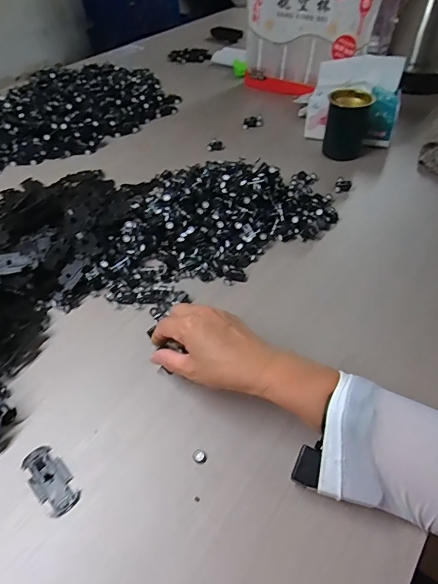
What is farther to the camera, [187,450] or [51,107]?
[51,107]

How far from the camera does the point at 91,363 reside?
1.483 feet

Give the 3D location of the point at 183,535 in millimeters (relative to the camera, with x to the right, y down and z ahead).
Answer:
(-29, 201, 325)

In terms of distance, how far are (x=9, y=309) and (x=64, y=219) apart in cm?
15.9

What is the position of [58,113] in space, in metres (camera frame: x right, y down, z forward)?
(-0.320, -0.354, 0.781)

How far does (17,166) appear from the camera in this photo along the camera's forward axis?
73.8cm

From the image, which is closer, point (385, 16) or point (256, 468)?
point (256, 468)

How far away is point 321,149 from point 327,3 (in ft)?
1.038

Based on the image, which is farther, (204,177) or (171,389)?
(204,177)

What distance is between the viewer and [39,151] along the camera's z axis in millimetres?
760

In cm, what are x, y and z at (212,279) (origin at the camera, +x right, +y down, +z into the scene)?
(-0.8, -1.7, 52.5)

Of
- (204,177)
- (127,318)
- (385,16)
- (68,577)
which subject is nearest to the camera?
(68,577)

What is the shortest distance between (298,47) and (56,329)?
0.807m

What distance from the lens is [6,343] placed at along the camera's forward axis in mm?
445

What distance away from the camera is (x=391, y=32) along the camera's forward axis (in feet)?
3.281

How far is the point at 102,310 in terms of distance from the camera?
495mm

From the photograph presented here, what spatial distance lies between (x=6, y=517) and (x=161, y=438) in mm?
144

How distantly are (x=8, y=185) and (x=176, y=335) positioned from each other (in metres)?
0.512

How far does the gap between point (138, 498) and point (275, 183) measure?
1.510 ft

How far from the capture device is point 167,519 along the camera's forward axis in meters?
0.333

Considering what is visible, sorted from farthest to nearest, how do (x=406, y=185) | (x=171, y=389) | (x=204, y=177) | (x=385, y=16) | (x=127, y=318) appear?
1. (x=385, y=16)
2. (x=406, y=185)
3. (x=204, y=177)
4. (x=127, y=318)
5. (x=171, y=389)

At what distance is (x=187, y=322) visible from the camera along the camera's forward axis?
0.378m

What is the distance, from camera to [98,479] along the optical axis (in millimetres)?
356
